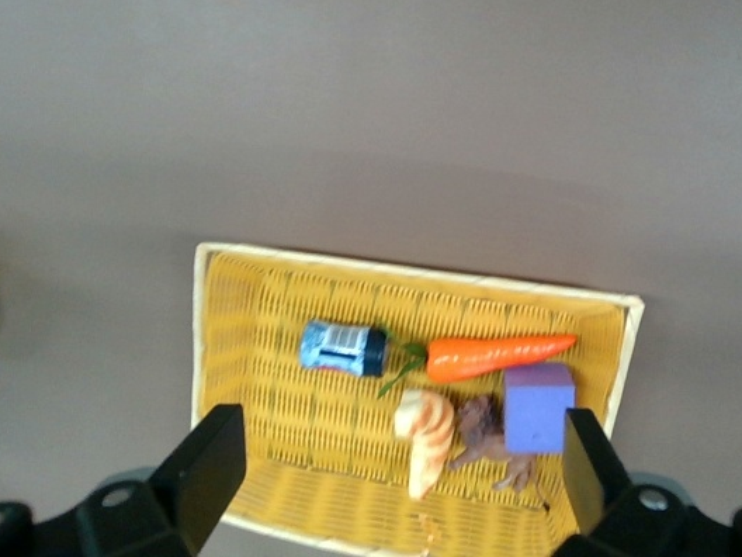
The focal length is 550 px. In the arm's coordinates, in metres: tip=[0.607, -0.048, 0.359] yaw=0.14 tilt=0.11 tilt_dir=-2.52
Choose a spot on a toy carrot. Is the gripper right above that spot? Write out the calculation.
Toy carrot: at (450, 360)
Going straight down, the gripper lands at: (466, 222)
Error right in the image ≈ -0.014 m
Error up in the image ≈ -0.121 m
Image right, in the arm's axes = (cos(yaw), sin(yaw)) = (cos(0.14), sin(0.14)) = (0.990, 0.140)
Image up, in the arm's axes = (-sin(yaw), cos(yaw)) = (-0.140, 0.990)
Move = error right × image right + error up × image up = -0.014 × (0.990, 0.140) + (-0.121) × (-0.140, 0.990) = (0.003, -0.122) m
New position = tip + move = (0.607, -0.048) + (0.003, -0.122) = (0.610, -0.170) m
Distance to move = √(0.003² + (-0.122)²) = 0.122 m
Lined up (within 0.02 m)? 0.122 ≥ 0.02, so no
